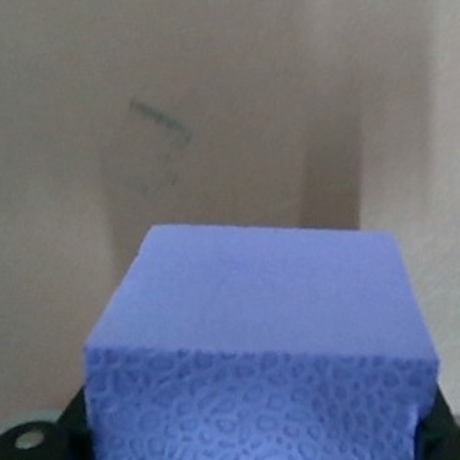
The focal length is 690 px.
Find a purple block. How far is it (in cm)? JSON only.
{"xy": [262, 361], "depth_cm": 11.0}
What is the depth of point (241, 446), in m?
0.112
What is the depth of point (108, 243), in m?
0.202
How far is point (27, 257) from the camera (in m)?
0.203
